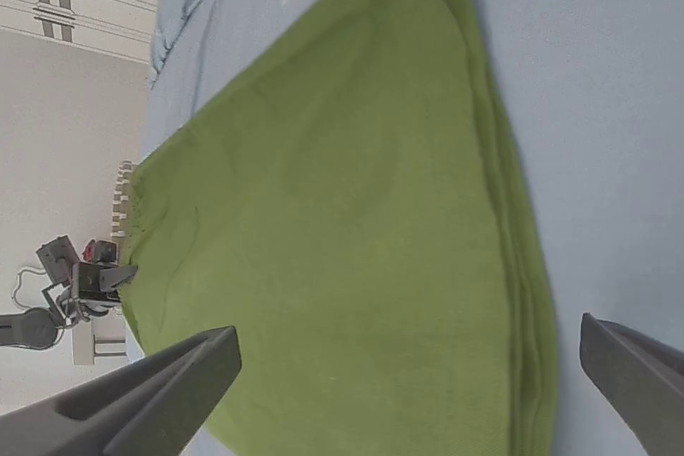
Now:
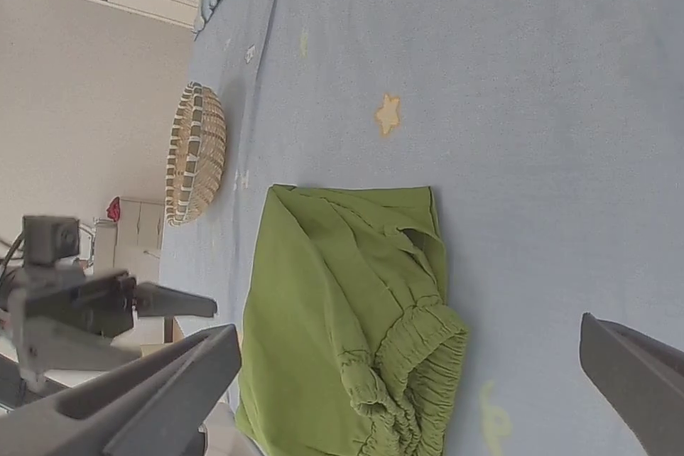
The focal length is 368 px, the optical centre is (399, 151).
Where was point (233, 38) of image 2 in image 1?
[172, 104]
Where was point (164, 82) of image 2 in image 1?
[134, 121]
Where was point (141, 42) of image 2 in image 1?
[109, 82]
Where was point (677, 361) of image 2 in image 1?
on the gripper
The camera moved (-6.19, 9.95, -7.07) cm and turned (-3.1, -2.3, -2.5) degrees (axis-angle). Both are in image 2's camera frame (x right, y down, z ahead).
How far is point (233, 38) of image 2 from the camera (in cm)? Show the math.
Match in image 1: (172, 104)
Lens distortion: too large to triangulate
Estimated depth ≈ 77.3 cm
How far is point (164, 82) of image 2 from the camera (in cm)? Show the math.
Match in image 1: (134, 121)
Lens distortion: too large to triangulate
Estimated depth ≈ 254.1 cm
